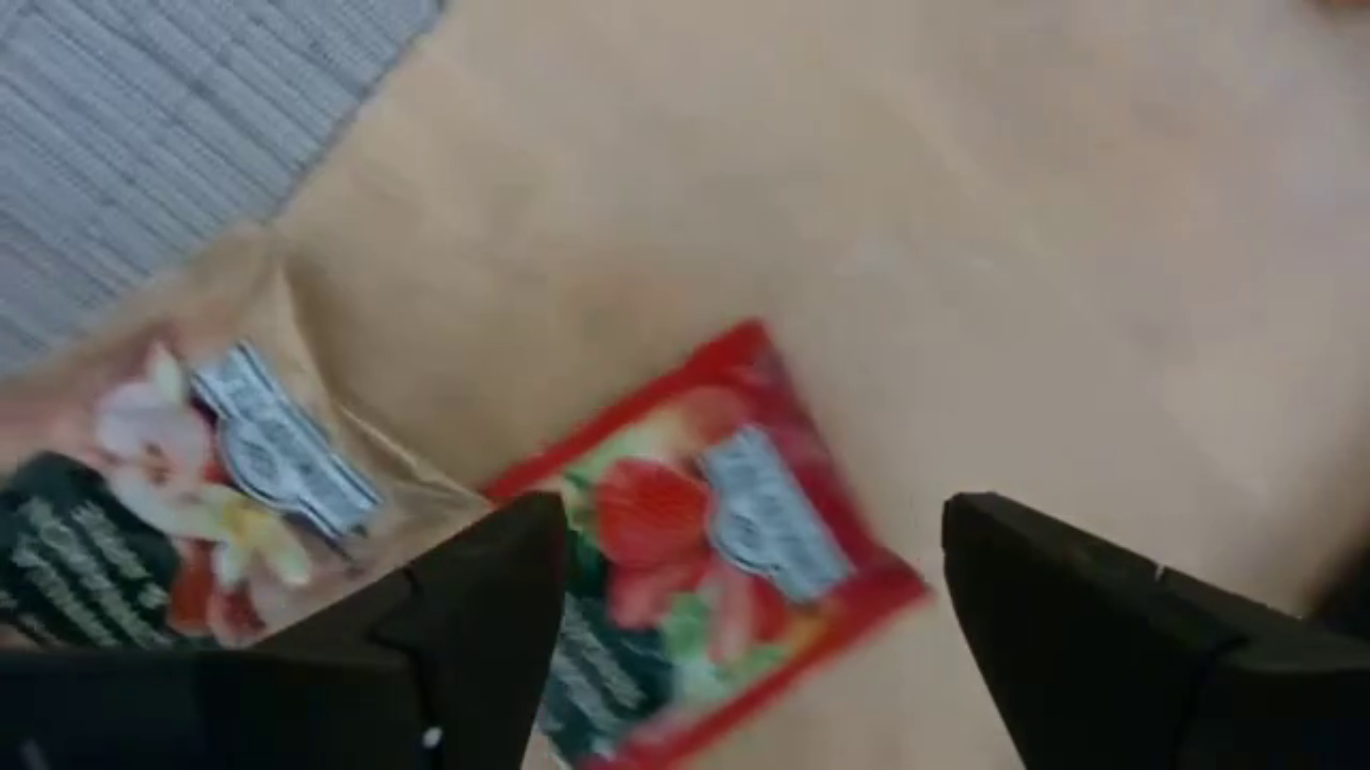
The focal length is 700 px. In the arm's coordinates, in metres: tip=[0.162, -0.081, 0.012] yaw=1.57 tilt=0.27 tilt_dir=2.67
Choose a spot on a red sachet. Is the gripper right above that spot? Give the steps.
Red sachet: pixel (696, 533)
Spot straight below the gripper: (738, 477)
Gap right in the image ≈ -0.008 m
Gap up in the image ≈ -0.011 m
Image right, in the arm's axes = (cos(yaw), sin(yaw)) = (cos(1.57), sin(1.57)) = (0.001, 1.000)
Image up, in the arm's axes = (-sin(yaw), cos(yaw)) = (-1.000, 0.001)
Move = gap right × image right + gap up × image up = -0.008 × (0.001, 1.000) + (-0.011) × (-1.000, 0.001) = (0.011, -0.008) m
Target = tip + move = (0.162, -0.081) + (0.011, -0.008) = (0.173, -0.089) m
Length of the move = √(0.011² + (-0.008)²) = 0.014 m
Lined up (within 0.02 m)? 0.014 < 0.02, so yes
